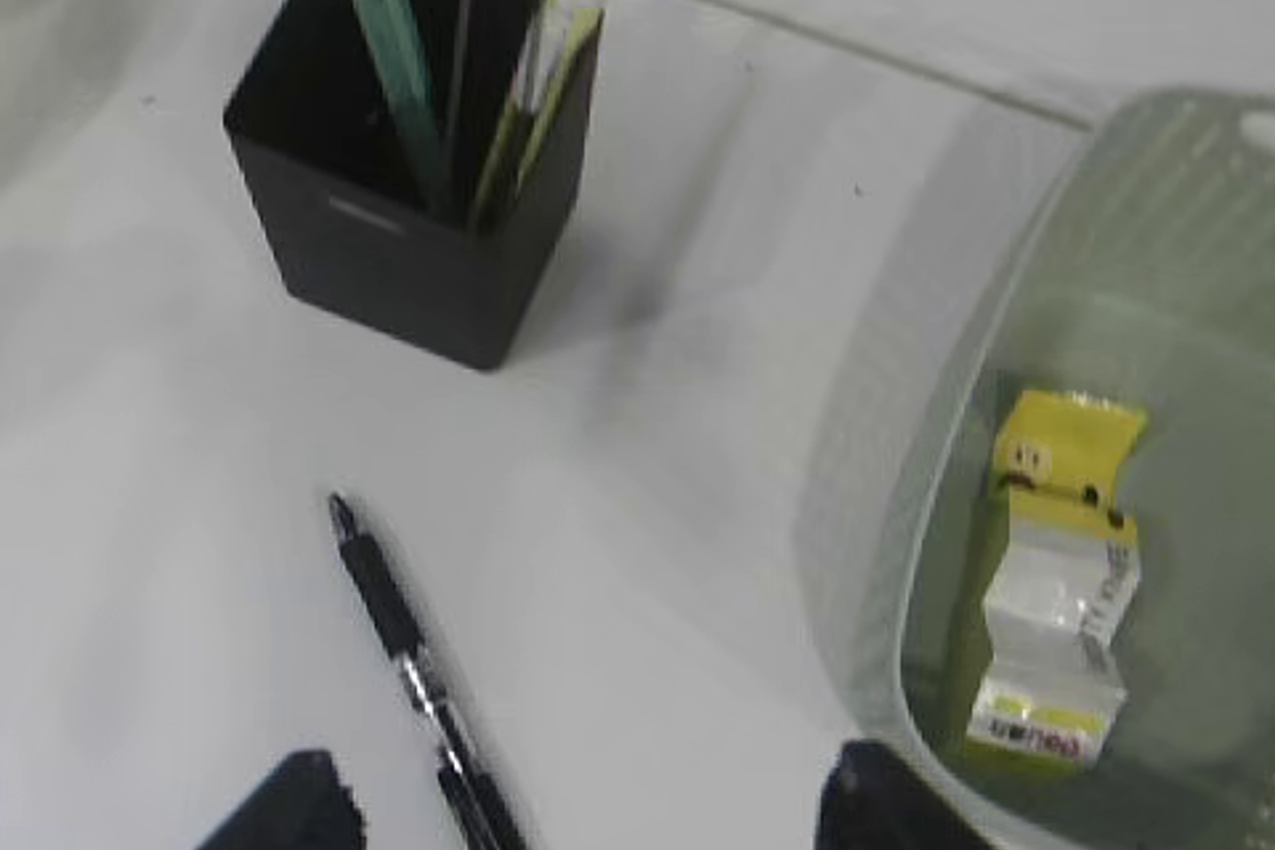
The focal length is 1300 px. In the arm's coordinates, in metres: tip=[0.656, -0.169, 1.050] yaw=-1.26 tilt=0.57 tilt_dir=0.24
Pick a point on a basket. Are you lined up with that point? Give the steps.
Basket: pixel (1236, 561)
Going straight down, the gripper lands at: (521, 722)
Offset right in the picture ~ 0.221 m
Offset up in the picture ~ 0.047 m
Picture right, in the arm's axes = (cos(yaw), sin(yaw)) = (cos(-1.26), sin(-1.26)) = (0.306, -0.952)
Picture up, in the arm's axes = (-sin(yaw), cos(yaw)) = (0.952, 0.306)
Move = offset right * picture right + offset up * picture up = 0.221 * (0.306, -0.952) + 0.047 * (0.952, 0.306) = (0.112, -0.196) m
New position = tip + move = (0.656, -0.169) + (0.112, -0.196) = (0.768, -0.365) m
Length of the move = sqrt(0.112**2 + (-0.196)**2) = 0.226 m
Lined up (within 0.02 m)? 0.226 >= 0.02, so no
